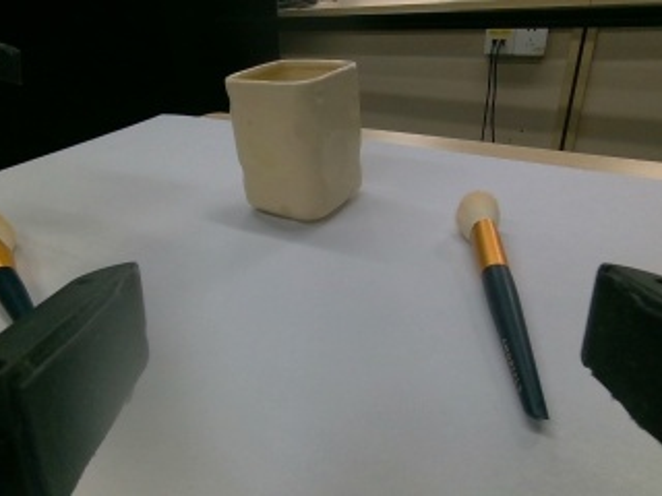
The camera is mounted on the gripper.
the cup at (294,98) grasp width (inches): 4
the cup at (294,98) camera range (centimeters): 30
